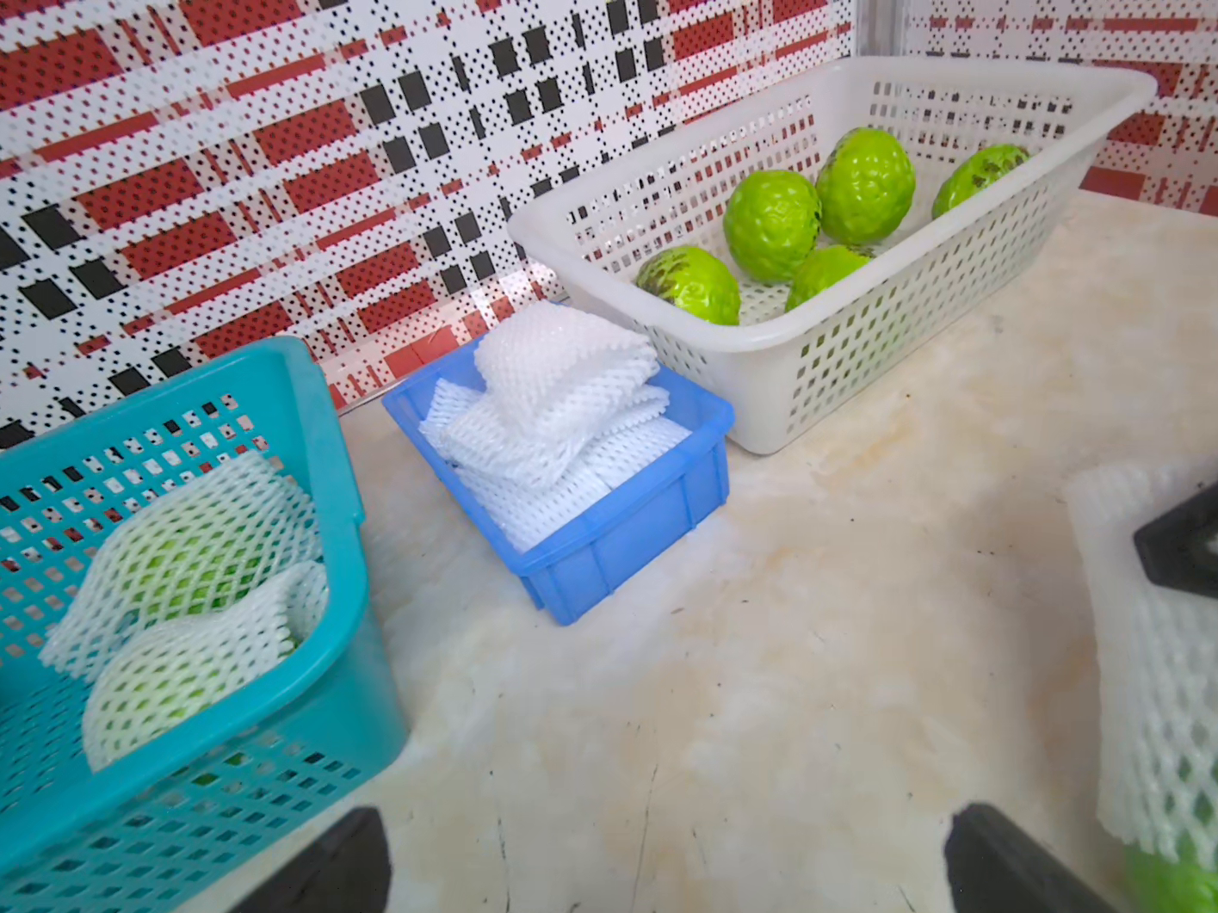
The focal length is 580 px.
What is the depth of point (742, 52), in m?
0.578
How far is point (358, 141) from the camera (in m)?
0.449
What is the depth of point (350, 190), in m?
0.462
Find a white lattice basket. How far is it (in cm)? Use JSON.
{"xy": [787, 363], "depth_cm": 27.7}
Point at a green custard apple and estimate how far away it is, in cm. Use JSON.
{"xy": [867, 177], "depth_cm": 42.8}
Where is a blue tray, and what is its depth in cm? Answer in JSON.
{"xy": [643, 518], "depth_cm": 28.7}
